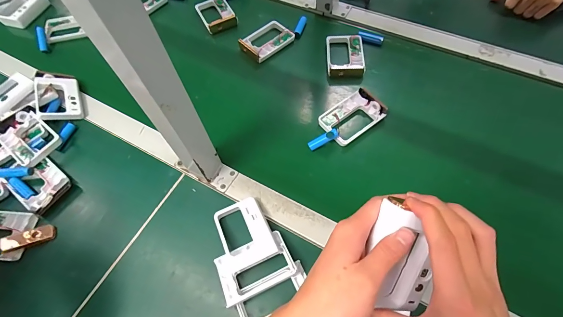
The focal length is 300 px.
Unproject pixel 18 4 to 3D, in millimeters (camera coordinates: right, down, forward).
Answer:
(-612, -359, 695)

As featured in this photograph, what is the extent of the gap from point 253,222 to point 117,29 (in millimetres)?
274

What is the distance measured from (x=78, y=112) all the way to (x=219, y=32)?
0.31 m

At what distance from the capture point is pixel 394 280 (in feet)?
0.90

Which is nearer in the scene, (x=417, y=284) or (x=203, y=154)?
(x=417, y=284)

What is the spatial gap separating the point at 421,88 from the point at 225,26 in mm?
419

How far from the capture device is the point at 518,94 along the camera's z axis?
528 millimetres

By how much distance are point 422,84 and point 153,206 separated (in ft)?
1.71

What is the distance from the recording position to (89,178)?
0.49 m

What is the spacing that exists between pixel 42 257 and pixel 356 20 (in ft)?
2.31

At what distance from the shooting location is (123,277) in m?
0.41

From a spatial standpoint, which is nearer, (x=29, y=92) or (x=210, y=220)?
(x=210, y=220)

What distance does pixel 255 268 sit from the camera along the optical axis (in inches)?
15.49

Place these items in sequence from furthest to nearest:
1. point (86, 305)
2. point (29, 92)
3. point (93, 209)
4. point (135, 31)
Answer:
point (29, 92) → point (93, 209) → point (86, 305) → point (135, 31)

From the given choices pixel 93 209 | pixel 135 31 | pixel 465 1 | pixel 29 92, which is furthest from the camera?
pixel 465 1

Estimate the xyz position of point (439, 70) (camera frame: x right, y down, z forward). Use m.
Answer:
(0.297, -0.166, 0.564)

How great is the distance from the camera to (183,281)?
1.294 ft

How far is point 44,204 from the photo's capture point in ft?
1.52

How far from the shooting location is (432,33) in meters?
0.60

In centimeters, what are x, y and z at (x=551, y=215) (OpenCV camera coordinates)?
(41.6, 8.8, 46.1)

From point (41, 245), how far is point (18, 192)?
0.326ft

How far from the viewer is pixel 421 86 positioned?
56.9 cm

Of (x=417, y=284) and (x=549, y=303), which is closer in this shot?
(x=417, y=284)
